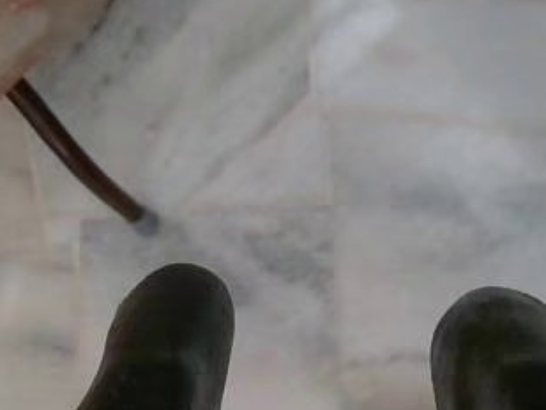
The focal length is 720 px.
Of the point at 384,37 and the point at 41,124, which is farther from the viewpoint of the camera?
the point at 384,37

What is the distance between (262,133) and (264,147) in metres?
0.014

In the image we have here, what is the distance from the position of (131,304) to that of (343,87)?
61.9 centimetres

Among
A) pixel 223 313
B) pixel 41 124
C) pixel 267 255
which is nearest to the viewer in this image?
pixel 223 313

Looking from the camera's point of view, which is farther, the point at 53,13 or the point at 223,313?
the point at 53,13

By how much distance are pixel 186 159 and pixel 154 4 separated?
16.5 cm

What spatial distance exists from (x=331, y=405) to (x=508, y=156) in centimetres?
28.0

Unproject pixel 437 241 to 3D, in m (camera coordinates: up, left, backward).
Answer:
(-0.035, -0.150, -0.653)

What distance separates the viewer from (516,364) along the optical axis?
0.077 metres

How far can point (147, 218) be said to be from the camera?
28.45 inches

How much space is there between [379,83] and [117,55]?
270 mm

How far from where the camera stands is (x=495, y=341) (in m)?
0.084

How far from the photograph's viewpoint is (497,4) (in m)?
0.675

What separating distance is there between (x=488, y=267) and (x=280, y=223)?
198 millimetres

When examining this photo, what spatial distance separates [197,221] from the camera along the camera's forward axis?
71.0cm

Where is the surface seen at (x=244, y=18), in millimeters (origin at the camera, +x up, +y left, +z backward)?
(181, 29, -729)

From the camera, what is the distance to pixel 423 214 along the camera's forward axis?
0.660m

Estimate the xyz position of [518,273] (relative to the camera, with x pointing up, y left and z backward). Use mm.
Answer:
(-62, -219, -633)

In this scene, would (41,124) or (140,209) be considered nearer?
(41,124)

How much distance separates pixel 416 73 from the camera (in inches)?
26.85

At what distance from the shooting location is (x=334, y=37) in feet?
2.316

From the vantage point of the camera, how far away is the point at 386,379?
25.29 inches

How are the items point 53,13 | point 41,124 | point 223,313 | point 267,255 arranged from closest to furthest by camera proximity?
1. point 223,313
2. point 53,13
3. point 41,124
4. point 267,255
